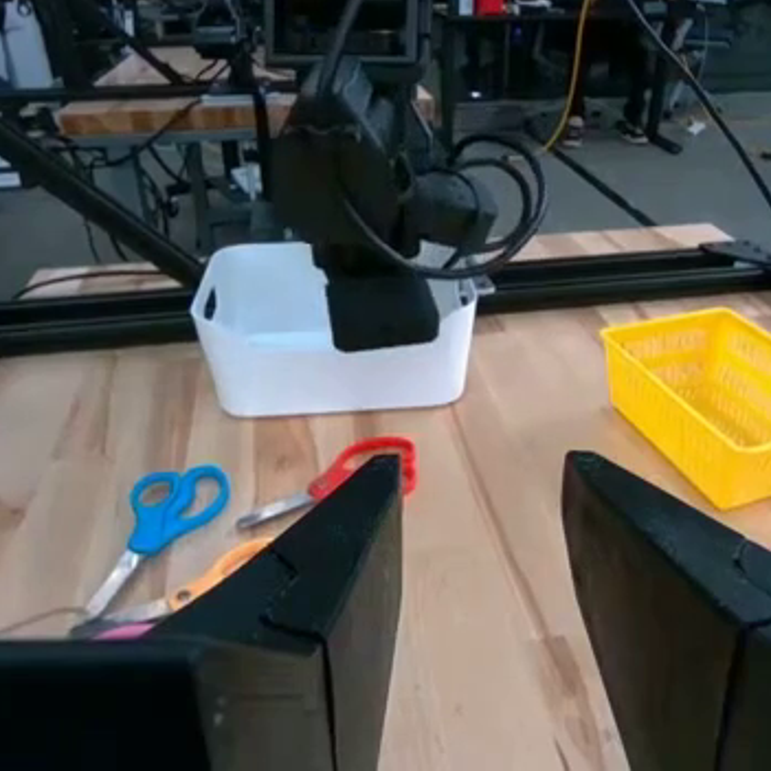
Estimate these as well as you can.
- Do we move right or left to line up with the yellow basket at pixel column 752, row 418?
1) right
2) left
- 1
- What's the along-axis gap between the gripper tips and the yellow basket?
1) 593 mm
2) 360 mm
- 2
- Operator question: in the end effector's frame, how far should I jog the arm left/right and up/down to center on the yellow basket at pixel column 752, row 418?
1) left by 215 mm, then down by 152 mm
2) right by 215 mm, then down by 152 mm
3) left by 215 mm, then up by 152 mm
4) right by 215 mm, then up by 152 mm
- 2
